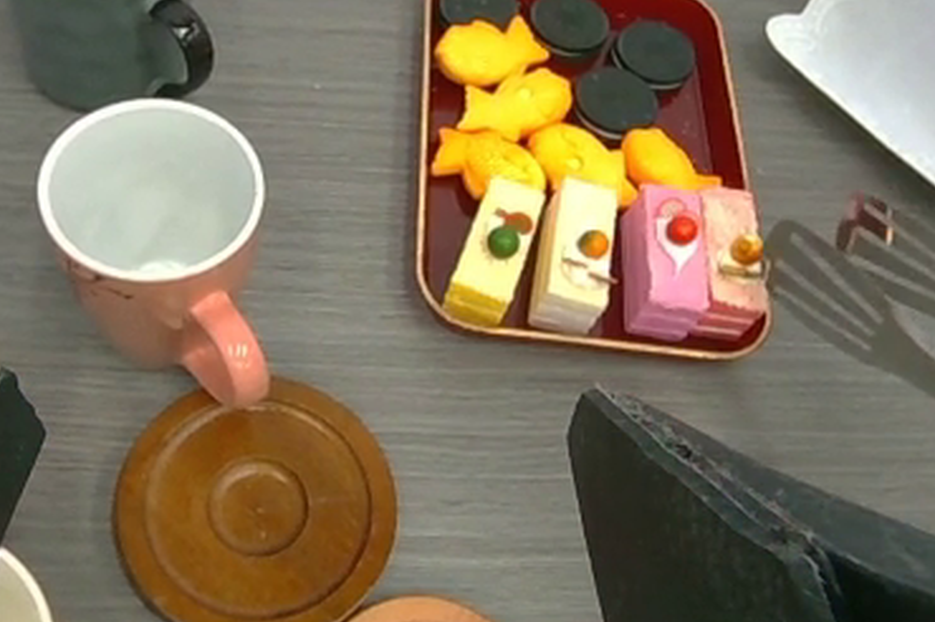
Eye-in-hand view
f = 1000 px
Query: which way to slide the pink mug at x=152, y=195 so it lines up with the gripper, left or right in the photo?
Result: right
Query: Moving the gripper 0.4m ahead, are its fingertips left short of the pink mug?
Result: nope
